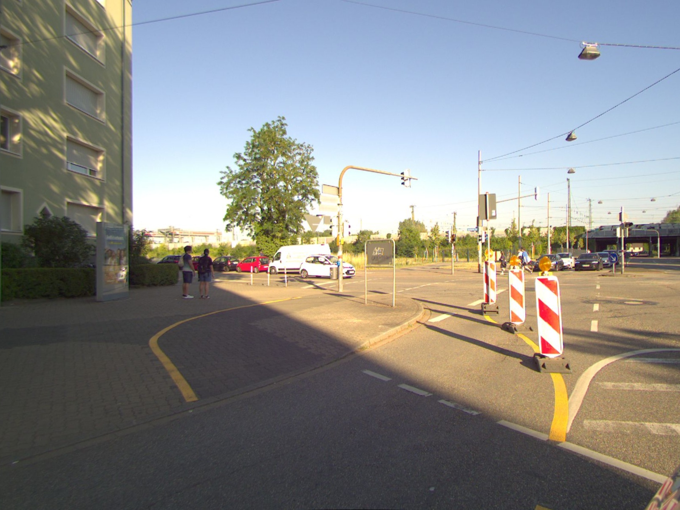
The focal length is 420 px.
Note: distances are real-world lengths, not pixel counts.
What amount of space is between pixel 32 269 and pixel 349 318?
33.8 ft

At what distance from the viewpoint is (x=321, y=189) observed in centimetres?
1728

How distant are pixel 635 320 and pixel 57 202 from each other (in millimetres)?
21742

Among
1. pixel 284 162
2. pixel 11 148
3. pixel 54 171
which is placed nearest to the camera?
pixel 11 148

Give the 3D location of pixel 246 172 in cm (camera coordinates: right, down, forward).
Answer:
(-996, -852, 4562)

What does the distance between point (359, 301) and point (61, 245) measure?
35.3 ft

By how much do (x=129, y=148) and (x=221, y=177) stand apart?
20838 mm

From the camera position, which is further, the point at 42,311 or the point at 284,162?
the point at 284,162

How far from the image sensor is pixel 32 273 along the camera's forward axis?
13.1 metres

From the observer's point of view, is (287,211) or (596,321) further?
(287,211)

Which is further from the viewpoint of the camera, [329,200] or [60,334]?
[329,200]

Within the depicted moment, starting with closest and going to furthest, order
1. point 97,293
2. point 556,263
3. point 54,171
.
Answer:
point 97,293 → point 54,171 → point 556,263

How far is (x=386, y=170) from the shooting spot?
20.8 meters

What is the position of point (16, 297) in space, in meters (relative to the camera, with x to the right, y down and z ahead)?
(-9.31, 1.19, 12.62)

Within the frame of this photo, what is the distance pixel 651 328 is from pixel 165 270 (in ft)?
65.8

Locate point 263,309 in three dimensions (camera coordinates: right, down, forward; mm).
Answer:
(-1939, 1338, 10889)

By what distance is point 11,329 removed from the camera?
27.6 ft

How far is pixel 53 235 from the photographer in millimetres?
15077

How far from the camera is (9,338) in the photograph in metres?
7.62

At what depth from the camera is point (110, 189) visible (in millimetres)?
23240

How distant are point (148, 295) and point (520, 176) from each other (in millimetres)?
46794

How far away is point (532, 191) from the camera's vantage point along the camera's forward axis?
29825mm

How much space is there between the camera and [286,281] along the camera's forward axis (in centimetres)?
2437
